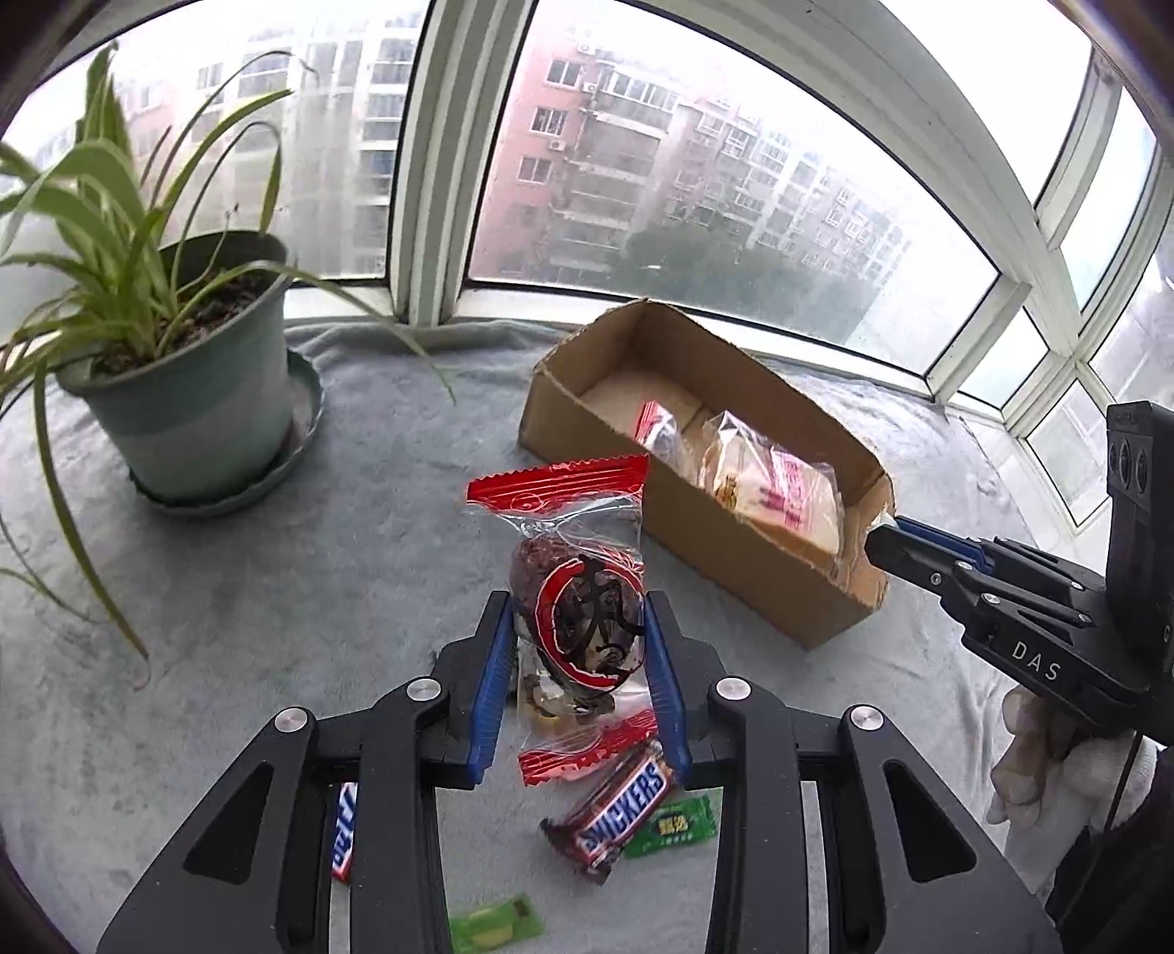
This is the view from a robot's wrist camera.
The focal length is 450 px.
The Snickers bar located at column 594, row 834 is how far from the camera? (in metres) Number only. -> 0.151
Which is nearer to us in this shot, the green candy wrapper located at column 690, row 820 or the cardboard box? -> green candy wrapper
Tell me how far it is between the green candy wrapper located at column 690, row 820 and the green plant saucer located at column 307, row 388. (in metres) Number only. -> 0.347
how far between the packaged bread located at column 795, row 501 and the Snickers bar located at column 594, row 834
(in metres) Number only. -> 0.230
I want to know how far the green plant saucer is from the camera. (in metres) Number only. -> 0.264
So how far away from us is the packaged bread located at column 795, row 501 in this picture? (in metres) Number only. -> 0.274
